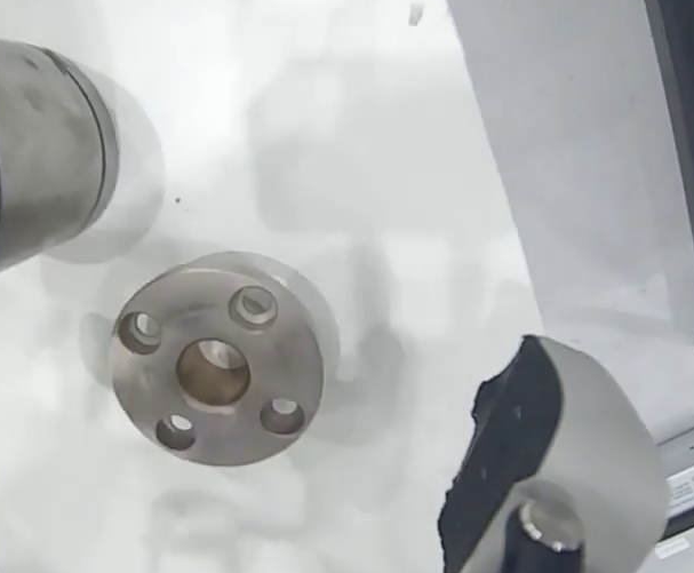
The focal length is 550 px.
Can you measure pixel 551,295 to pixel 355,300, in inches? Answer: approx 26.7in
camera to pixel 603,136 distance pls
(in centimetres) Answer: About 71.5cm.
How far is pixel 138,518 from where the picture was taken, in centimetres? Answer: It's about 17.3cm away.
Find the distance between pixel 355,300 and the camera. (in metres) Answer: It's about 0.149m away.
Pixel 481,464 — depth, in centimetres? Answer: It's roughly 9.7cm from the lens.
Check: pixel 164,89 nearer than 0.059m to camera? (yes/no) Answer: no
